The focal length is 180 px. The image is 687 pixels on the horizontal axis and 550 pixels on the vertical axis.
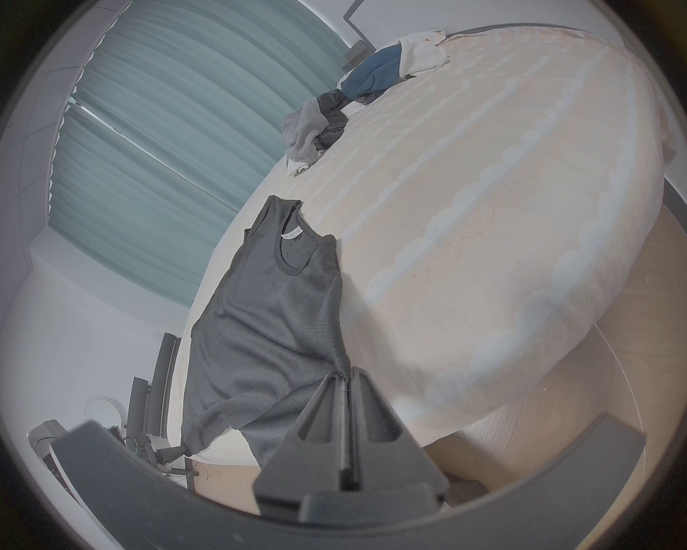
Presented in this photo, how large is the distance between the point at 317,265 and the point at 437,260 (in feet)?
0.334

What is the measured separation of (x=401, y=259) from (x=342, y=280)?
0.053 m

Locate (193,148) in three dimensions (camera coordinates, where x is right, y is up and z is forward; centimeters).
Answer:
(-123.8, 105.4, 108.0)

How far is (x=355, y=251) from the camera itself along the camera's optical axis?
0.541ft

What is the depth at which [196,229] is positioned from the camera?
152.1 cm

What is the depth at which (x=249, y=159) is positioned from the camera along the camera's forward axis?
1308 millimetres

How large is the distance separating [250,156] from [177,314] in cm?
217.0

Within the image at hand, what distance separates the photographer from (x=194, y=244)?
5.276 ft

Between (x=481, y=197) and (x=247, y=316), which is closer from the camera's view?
(x=481, y=197)

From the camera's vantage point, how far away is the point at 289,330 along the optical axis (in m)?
0.165

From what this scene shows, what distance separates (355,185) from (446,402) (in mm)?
235

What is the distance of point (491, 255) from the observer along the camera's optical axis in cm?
8.5

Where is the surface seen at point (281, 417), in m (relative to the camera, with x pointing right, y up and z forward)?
(-0.052, -0.120, 0.128)

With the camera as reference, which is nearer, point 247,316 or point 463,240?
point 463,240

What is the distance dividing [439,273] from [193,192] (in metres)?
2.000

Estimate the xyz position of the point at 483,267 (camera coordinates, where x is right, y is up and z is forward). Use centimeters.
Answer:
(7.6, 0.4, 8.6)

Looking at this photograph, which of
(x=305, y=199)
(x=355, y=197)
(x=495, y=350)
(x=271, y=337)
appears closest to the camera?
(x=495, y=350)

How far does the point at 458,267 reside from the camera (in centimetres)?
9.6

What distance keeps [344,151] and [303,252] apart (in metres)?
0.237

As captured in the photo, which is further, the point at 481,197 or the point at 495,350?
the point at 481,197

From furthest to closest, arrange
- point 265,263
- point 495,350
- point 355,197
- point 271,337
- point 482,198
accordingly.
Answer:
point 265,263 > point 355,197 > point 271,337 > point 482,198 > point 495,350

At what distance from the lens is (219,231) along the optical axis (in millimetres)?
1616

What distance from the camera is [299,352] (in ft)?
0.482
